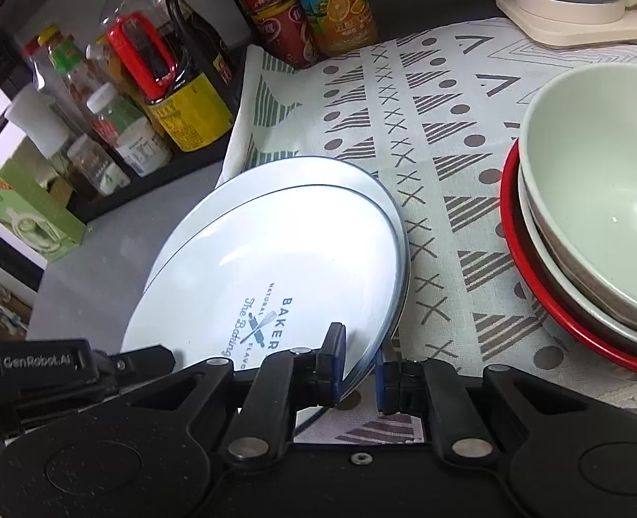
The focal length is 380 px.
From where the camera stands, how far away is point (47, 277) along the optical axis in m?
0.469

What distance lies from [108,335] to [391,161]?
12.46 inches

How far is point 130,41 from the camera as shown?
0.283 metres

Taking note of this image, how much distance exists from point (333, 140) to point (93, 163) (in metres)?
0.308

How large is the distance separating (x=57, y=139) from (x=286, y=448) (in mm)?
507

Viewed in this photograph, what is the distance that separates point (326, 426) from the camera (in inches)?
8.23

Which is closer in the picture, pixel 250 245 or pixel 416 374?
pixel 416 374

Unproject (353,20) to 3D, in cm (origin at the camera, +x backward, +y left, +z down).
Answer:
(-38.0, -3.5, -27.6)

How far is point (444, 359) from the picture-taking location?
0.657 ft

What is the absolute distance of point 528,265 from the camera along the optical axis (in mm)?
132

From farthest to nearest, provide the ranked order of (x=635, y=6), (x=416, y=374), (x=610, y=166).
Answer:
(x=635, y=6), (x=610, y=166), (x=416, y=374)

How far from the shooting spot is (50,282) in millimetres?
457

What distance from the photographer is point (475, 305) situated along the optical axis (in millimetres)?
210

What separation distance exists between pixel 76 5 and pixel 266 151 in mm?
393

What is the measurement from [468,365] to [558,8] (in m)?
0.359

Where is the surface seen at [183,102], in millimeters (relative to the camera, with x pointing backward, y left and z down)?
(-338, 137, -152)

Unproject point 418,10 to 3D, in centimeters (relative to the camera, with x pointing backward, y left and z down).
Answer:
(-40.4, -12.2, -32.1)

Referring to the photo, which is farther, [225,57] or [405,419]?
[225,57]

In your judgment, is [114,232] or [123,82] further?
[114,232]

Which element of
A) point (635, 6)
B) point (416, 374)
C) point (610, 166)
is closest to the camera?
point (416, 374)

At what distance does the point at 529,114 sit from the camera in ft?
0.445

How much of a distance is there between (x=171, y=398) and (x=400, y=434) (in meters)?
0.151

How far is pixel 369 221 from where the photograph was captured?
0.175 metres
